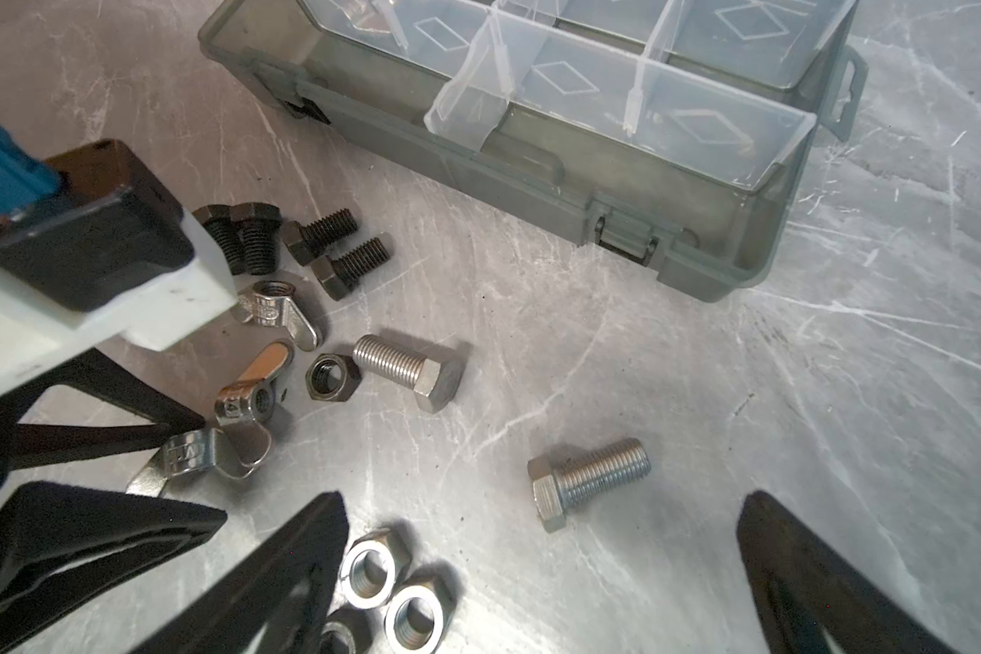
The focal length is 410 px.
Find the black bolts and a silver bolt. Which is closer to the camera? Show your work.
Black bolts: pixel (302, 245), depth ≈ 20.5 cm
Silver bolt: pixel (592, 475), depth ≈ 16.7 cm
Depths: 16.7 < 20.5
Closer to the camera: silver bolt
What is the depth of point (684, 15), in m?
0.21
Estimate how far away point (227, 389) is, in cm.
19.1
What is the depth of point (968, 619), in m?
0.15
